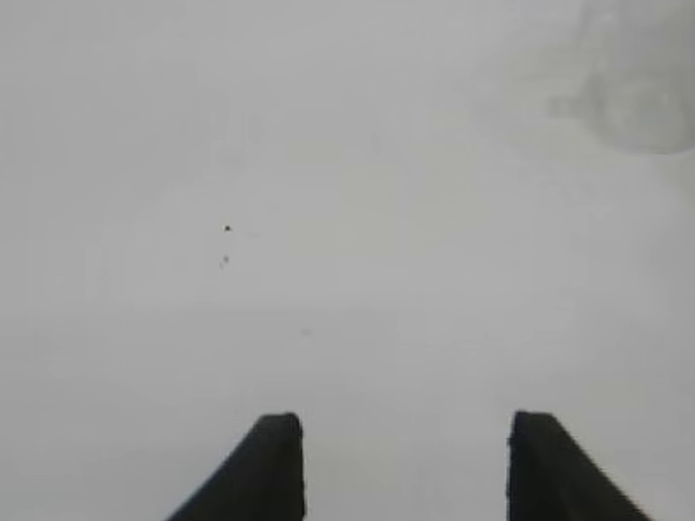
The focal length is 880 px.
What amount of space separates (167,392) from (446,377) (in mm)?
125

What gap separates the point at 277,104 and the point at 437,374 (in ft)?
0.622

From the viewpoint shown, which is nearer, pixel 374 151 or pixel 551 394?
pixel 551 394

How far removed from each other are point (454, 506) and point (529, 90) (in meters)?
0.247

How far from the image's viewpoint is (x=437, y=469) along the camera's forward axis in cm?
37.0

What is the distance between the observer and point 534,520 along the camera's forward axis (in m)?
0.103

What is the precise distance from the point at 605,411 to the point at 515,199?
0.124 metres

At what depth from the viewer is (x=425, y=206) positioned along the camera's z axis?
1.479 ft

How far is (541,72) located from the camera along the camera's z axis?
0.503 meters

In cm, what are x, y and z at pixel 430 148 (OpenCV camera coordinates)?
(4.5, -6.1, 47.4)

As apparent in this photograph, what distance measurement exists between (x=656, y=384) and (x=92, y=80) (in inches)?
13.73

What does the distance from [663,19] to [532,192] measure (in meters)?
0.162

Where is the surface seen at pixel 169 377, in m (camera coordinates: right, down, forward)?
(-0.080, 0.053, 0.402)

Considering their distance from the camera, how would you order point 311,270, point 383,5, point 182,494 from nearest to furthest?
point 182,494
point 311,270
point 383,5

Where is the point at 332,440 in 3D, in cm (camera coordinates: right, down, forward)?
(-0.7, 7.8, 38.0)

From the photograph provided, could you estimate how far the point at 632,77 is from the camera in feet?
1.631

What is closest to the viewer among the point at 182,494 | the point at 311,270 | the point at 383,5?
the point at 182,494

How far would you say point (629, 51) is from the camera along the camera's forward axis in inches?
20.07

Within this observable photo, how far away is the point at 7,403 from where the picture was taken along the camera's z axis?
39.9cm

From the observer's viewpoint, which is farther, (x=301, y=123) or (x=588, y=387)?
(x=301, y=123)

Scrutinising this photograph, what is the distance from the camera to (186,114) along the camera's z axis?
1.625ft

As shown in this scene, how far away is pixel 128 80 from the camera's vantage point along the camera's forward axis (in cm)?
51.3

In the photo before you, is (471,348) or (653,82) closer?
(471,348)
